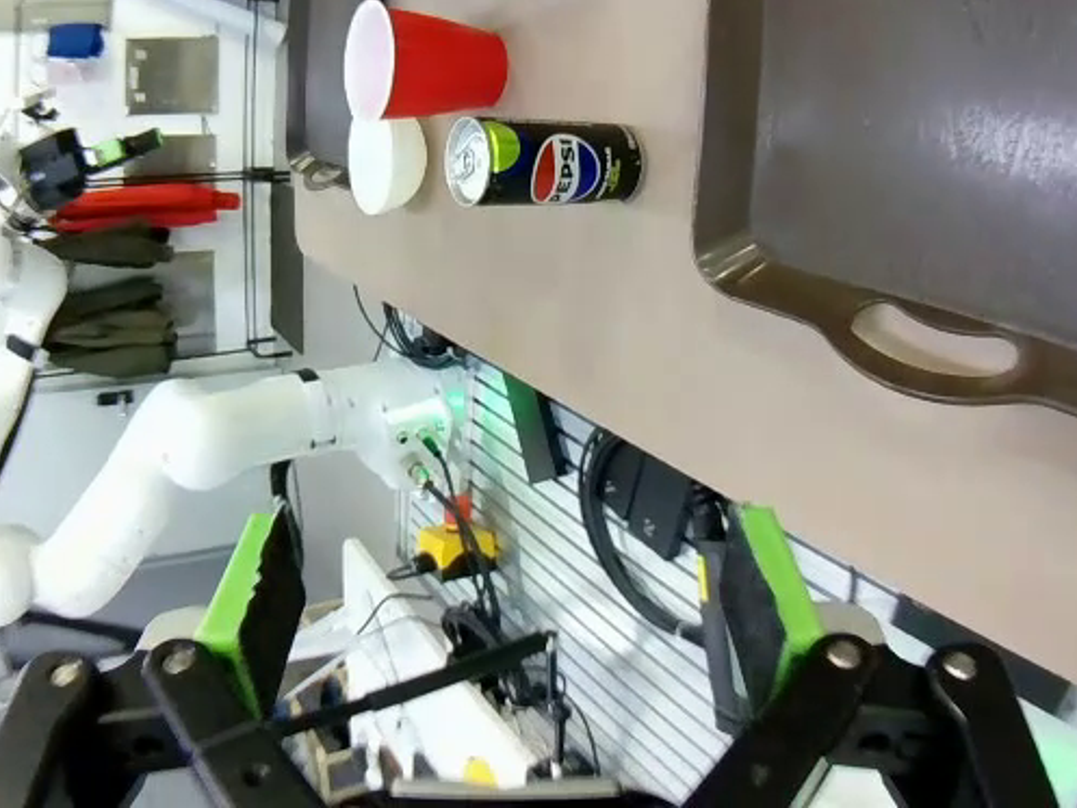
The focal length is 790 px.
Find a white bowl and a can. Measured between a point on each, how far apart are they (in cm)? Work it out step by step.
White bowl: pixel (386, 159), depth ≈ 72.8 cm
Can: pixel (501, 163), depth ≈ 42.5 cm
Offset across the image ≈ 12.3 cm
Depth offset = 72.8 − 42.5 = 30.3 cm
Distance = √(offset across the image² + depth offset²) = √(12.3² + 30.3²) = 32.7 cm
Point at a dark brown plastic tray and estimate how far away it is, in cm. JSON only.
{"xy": [945, 115], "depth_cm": 29.9}
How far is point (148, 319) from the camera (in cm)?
419.6
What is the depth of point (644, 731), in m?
0.760
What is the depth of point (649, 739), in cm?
75.3
